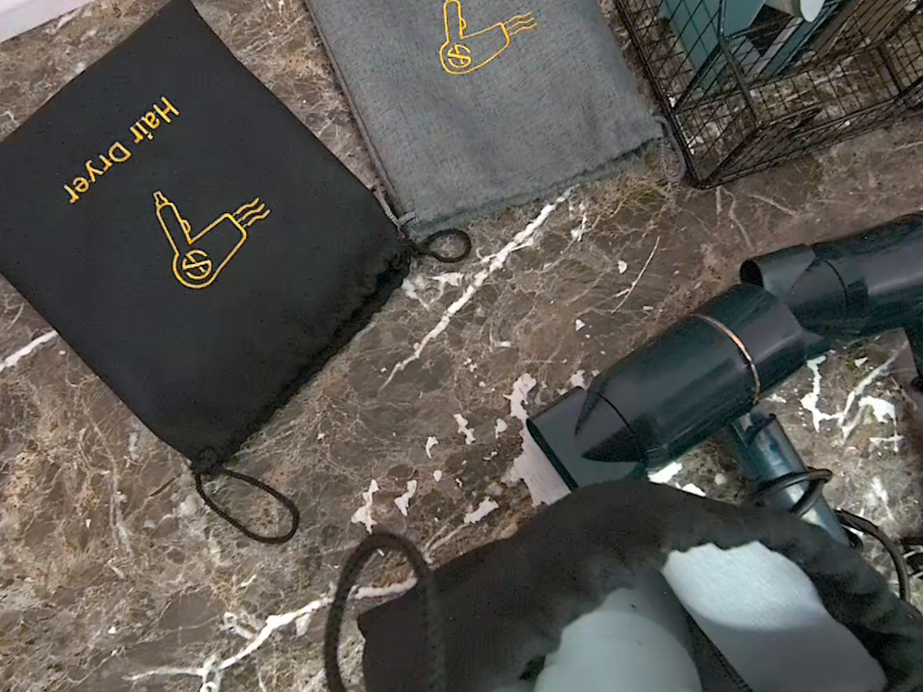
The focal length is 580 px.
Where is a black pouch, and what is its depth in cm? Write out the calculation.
Position in the image: (178, 223)
Edge pixels: (100, 377), (335, 157)
Apparent size = sqrt((335 - 100)^2 + (377 - 157)^2) = 322 px
Real size: about 19.9 cm
Distance = focal length * real size / apparent size = 580 * 19.9 / 322 = 35.8 cm
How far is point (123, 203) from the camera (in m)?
0.373
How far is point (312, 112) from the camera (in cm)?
41.1
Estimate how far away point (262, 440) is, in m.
0.367
